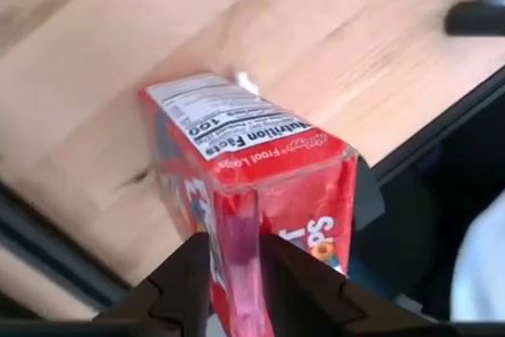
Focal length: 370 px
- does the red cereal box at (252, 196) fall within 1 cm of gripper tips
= no
